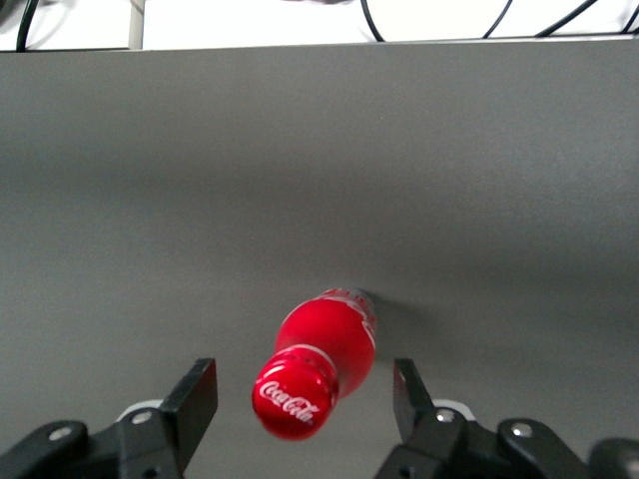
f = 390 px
Question: The red cap — how wide is it in reality?
A: 0.2 inches
B: 0.4 inches
C: 0.1 inches
D: 0.9 inches
Answer: D

